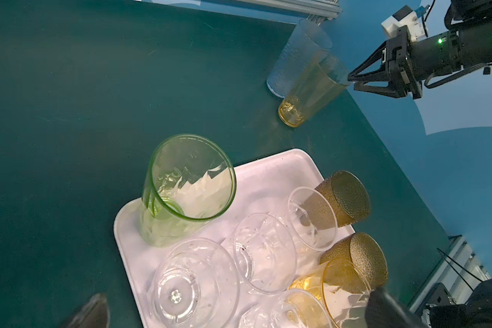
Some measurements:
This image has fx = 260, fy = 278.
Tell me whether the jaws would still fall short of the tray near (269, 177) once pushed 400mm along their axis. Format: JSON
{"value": false}
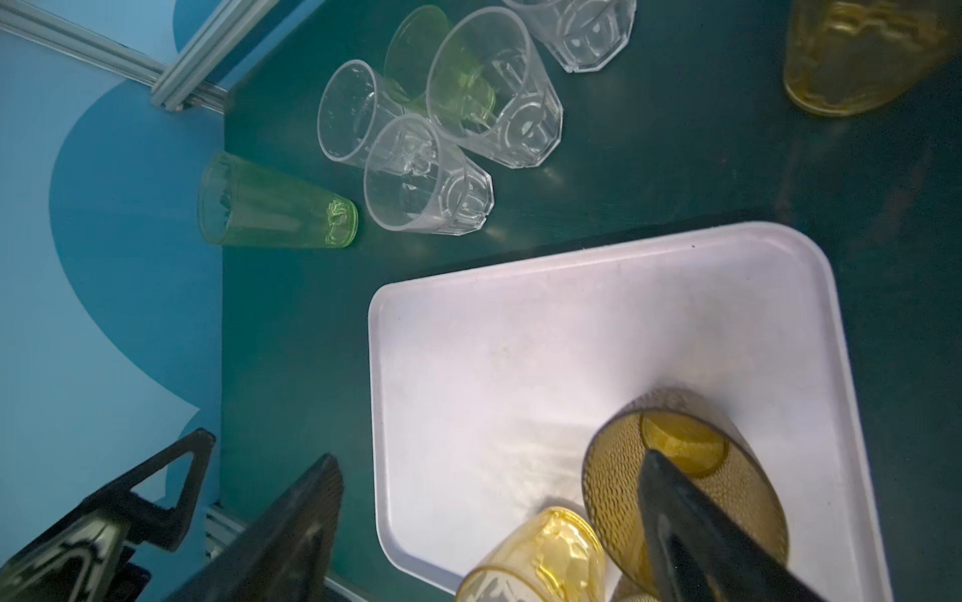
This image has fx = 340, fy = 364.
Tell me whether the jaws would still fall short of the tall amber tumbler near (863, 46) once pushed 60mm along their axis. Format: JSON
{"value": true}
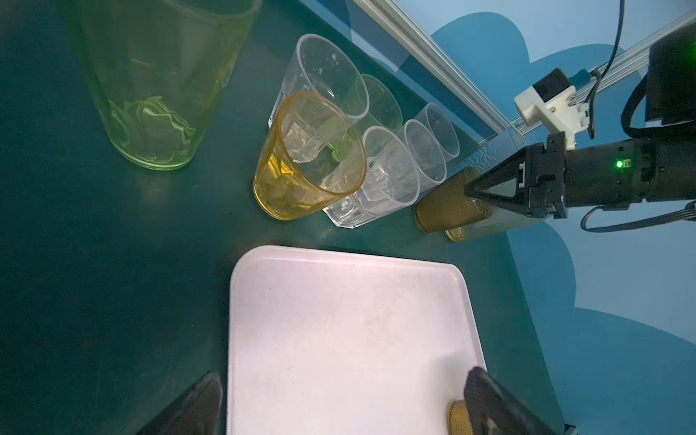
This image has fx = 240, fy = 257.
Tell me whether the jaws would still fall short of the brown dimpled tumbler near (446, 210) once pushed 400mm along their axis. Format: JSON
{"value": false}
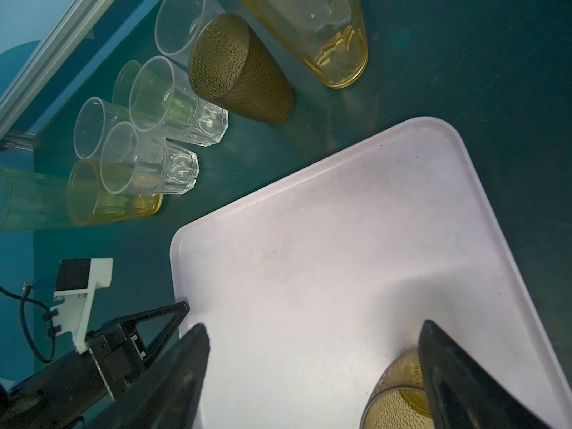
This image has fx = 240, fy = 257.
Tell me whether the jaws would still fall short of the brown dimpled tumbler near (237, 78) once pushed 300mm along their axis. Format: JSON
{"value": false}
